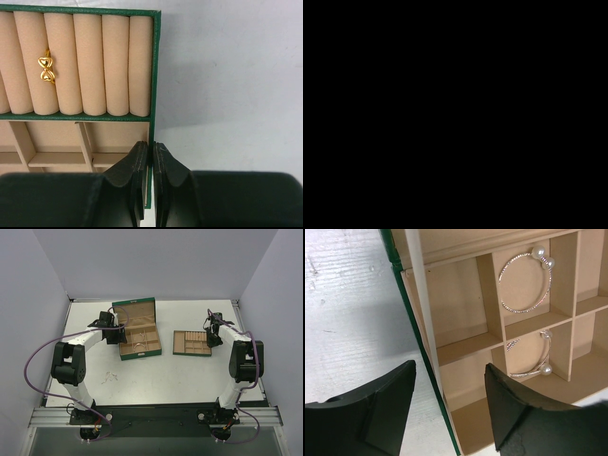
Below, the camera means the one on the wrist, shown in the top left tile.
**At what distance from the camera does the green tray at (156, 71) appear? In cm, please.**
12.0 cm.

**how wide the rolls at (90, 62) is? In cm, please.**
1.6 cm.

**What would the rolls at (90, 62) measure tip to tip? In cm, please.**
6.4 cm.

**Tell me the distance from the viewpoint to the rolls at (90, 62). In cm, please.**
11.6 cm.

